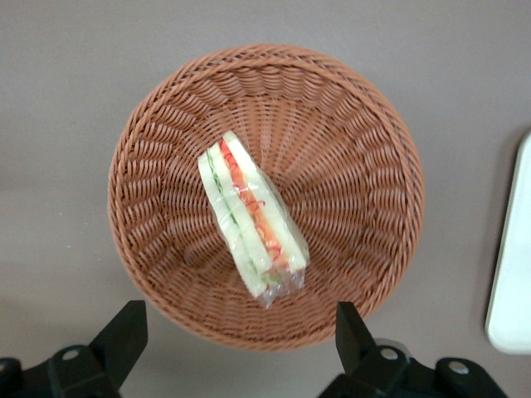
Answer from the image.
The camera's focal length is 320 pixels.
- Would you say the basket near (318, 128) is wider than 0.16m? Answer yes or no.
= yes
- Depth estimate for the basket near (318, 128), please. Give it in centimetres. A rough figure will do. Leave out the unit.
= 32
